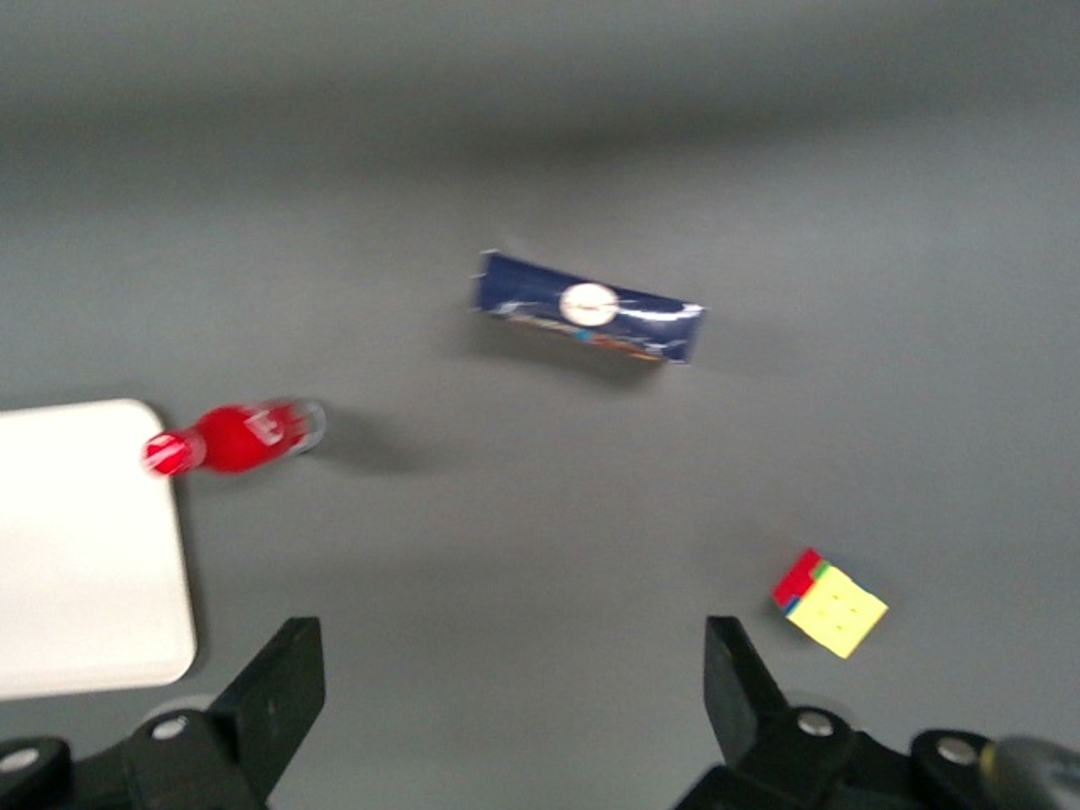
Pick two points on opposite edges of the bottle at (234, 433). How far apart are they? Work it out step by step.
Physical size ~ 4.9 cm
Opposite edges: (231, 405), (238, 471)
Size in pixels = sqrt((238 - 231)**2 + (471 - 405)**2) = 66 px
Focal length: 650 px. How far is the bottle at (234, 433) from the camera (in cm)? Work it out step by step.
Depth = focal length * physical size / size in pixels = 650 * 4.9 / 66 = 48.3 cm
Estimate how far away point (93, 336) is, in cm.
59.4
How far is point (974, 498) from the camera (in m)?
0.56
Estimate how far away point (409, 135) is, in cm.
56.5
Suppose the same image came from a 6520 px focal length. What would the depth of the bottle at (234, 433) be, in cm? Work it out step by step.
Depth = focal length * physical size / size in pixels = 6520 * 4.9 / 66 = 484.1 cm
